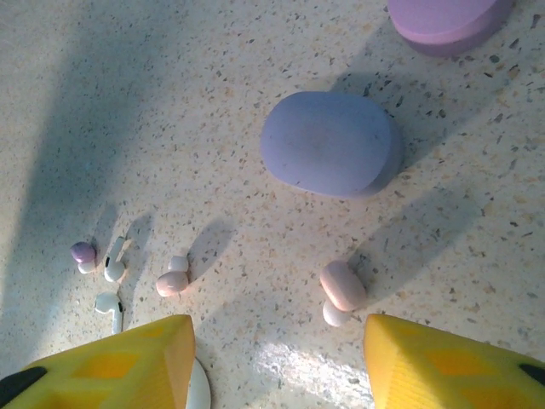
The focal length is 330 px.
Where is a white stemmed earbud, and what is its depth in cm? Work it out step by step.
Pixel: (106, 302)
Opposite edges: (100, 294), (122, 324)
Size in the image = √((122 − 100)² + (324 − 294)²) = 37 px
True size ≈ 2.7 cm
Distance from the camera = focal length × true size ÷ size in the image = 330 × 2.7 ÷ 37 = 24.1 cm
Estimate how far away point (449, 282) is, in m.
0.125
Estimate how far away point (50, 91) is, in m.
0.353
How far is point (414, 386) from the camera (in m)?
0.062
